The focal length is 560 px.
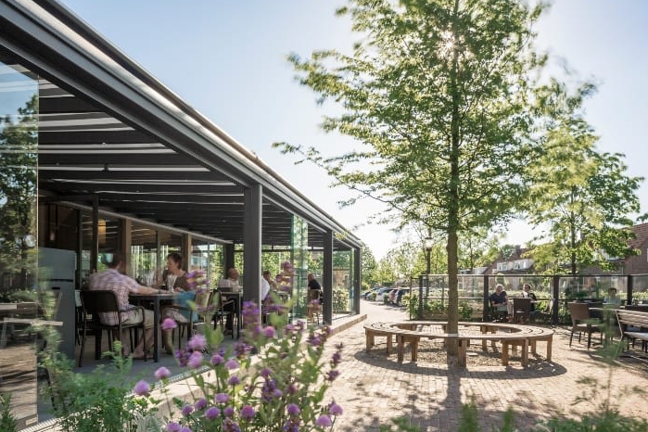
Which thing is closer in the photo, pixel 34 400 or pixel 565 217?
pixel 34 400

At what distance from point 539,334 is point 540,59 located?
4.43 meters

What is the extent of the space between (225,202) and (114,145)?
5.25 metres

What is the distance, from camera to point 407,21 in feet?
28.1

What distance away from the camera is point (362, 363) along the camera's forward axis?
8.88 metres

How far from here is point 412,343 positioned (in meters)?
9.03

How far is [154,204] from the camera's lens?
13438 mm

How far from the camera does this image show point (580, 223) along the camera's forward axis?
785 inches

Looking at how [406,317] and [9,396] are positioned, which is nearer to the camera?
[9,396]

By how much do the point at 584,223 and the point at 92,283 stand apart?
17.6 metres

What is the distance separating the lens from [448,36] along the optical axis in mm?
8759

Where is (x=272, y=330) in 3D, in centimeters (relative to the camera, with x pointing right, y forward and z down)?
(-23, 251, 51)

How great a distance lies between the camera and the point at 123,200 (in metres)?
12.7

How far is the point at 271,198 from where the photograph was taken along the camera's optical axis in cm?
972

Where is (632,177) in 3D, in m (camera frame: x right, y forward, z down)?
(11.43, 20.62, -1.42)

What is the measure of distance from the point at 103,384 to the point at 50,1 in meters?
2.40

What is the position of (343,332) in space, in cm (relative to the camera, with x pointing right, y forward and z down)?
(51, 1447, 301)

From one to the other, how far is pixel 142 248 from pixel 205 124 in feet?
38.6

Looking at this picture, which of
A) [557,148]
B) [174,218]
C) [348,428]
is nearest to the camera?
[348,428]

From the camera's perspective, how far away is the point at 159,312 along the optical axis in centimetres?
802

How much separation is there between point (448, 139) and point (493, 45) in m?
1.61

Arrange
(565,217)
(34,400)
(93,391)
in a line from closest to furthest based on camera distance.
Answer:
(93,391) < (34,400) < (565,217)
